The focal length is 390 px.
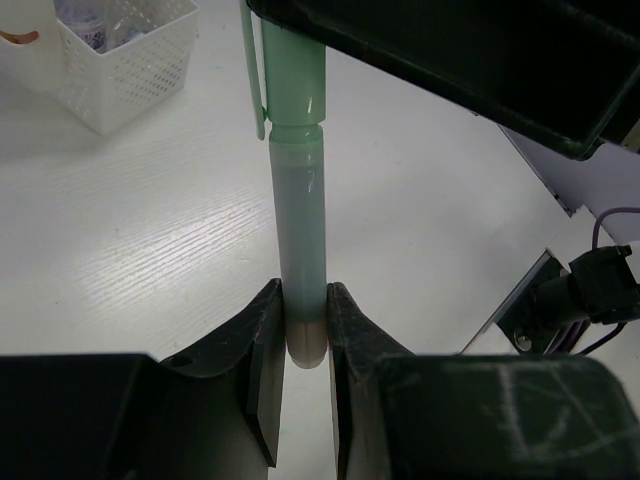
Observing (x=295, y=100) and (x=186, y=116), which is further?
(x=186, y=116)

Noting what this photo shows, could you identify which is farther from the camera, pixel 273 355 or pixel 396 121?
pixel 396 121

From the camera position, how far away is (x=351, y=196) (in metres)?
0.49

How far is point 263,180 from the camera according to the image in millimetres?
439

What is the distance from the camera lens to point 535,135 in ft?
0.29

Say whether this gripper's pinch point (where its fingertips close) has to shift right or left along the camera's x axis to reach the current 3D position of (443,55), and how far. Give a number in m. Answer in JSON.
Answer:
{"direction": "right", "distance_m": 0.031}

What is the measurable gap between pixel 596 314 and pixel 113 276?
52.6cm

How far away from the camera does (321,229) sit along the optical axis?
110 mm

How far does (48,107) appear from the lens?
36.5cm

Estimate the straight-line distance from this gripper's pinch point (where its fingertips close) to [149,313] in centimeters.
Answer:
23.5

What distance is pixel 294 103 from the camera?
9.1 cm

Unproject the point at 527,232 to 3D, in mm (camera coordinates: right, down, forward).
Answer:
(330, -21, 626)

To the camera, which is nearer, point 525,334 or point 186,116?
point 186,116

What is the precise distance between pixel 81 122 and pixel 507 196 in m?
0.60

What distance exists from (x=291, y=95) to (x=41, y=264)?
315 mm

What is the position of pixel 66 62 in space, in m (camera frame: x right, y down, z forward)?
(-0.210, -0.150, 0.316)

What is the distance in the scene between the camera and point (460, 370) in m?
0.03

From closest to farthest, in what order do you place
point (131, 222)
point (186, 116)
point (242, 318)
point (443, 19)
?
1. point (443, 19)
2. point (242, 318)
3. point (131, 222)
4. point (186, 116)

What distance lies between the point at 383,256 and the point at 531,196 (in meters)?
0.37

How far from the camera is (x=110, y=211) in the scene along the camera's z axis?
352 millimetres

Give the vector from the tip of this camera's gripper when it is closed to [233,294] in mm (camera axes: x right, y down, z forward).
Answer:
(-79, 30, 222)

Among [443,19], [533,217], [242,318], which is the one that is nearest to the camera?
[443,19]

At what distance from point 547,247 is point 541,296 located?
0.13m

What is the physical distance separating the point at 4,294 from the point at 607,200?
86.7 cm

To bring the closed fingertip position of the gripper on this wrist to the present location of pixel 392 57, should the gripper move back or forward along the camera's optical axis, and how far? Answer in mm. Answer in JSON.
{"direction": "back", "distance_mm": 70}

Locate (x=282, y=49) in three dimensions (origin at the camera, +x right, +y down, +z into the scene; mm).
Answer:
(-9, -43, 84)

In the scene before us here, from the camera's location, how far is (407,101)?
623mm
